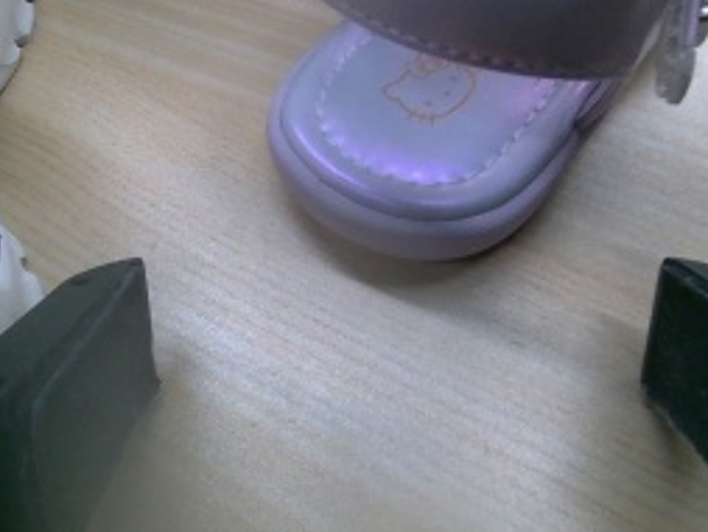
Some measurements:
(1) need distance the spot at (29,525) to the spot at (575,522)
(in inches) No need to be exact. Digits only.
Solution: 3
(2) What's the camera's distance to the spot at (510,264)? (in inches) No need to be exact. Digits only.
Solution: 4
(3) Could you estimate how far the spot at (597,522) is from the camera? (in inches) No need to be exact. Digits only.
Solution: 4
(4) Given the spot at (569,413) and the spot at (202,138), return the one closer to the camera.
Solution: spot at (569,413)
(5) In terms of distance from the camera, does the spot at (29,525) exceed the spot at (222,278)?
Solution: no
